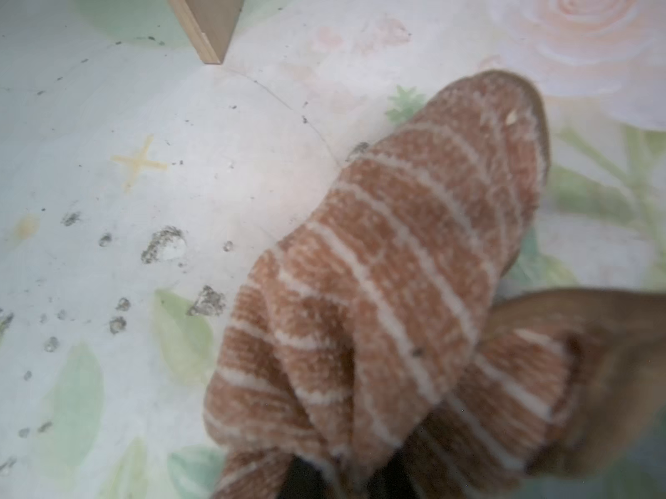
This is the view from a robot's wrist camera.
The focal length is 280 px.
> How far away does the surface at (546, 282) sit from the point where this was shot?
Its depth is about 0.111 metres.
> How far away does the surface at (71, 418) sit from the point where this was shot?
Its depth is about 0.112 metres.
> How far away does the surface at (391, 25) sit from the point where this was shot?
Its depth is about 0.153 metres.
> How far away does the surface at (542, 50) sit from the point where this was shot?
Its depth is about 0.141 metres.
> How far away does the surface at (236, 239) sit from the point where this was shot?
Its depth is about 0.126 metres.
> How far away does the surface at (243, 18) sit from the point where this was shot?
Its depth is about 0.165 metres.
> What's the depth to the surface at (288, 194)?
Somewhere near 0.130 metres.
